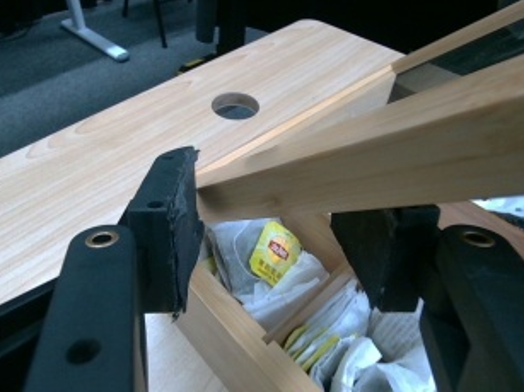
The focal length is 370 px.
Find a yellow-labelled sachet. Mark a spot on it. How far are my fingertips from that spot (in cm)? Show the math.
Where the fingertips would meet: pixel (273, 194), depth ≈ 11.2 cm
Yellow-labelled sachet: pixel (277, 251), depth ≈ 20.5 cm
Ahead = object depth - fingertip depth = 20.5 - 11.2 = 9.3 cm
Right of the fingertips ≈ 1.0 cm
Down from the fingertips ≈ 3.3 cm
Straight-line distance = √(ahead² + right² + down²) = √(9.3² + 1.0² + 3.3²) = 9.9 cm
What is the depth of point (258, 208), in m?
0.10
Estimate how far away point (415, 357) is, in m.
0.16
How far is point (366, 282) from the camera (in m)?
0.09
